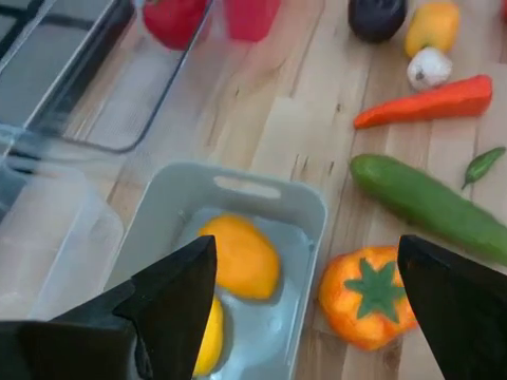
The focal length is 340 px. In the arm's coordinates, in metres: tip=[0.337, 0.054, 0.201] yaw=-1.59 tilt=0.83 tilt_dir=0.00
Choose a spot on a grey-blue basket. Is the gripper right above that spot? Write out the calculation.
Grey-blue basket: at (294, 201)
Going straight down, the gripper lands at: (297, 319)
Offset right in the image ≈ 0.000 m
Offset up in the image ≈ 0.089 m
Image right, in the arm's axes = (cos(yaw), sin(yaw)) = (cos(-1.59), sin(-1.59)) = (-0.019, -1.000)
Image up, in the arm's axes = (-sin(yaw), cos(yaw)) = (1.000, -0.019)
Move = offset right × image right + offset up × image up = 0.000 × (-0.019, -1.000) + 0.089 × (1.000, -0.019) = (0.089, -0.002) m
Target = tip + move = (0.337, 0.054) + (0.089, -0.002) = (0.426, 0.052) m
Distance to move = √(0.089² + (-0.002)²) = 0.089 m
Lined up (within 0.02 m)? 0.089 ≥ 0.02, so no
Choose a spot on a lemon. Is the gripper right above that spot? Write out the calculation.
Lemon: at (241, 257)
Going straight down, the gripper lands at: (297, 319)
Offset right in the image ≈ -0.041 m
Offset up in the image ≈ 0.043 m
Image right, in the arm's axes = (cos(yaw), sin(yaw)) = (cos(-1.59), sin(-1.59)) = (-0.019, -1.000)
Image up, in the arm's axes = (-sin(yaw), cos(yaw)) = (1.000, -0.019)
Move = offset right × image right + offset up × image up = -0.041 × (-0.019, -1.000) + 0.043 × (1.000, -0.019) = (0.044, 0.040) m
Target = tip + move = (0.337, 0.054) + (0.044, 0.040) = (0.381, 0.094) m
Distance to move = √(0.044² + 0.040²) = 0.059 m
Lined up (within 0.02 m)? 0.059 ≥ 0.02, so no
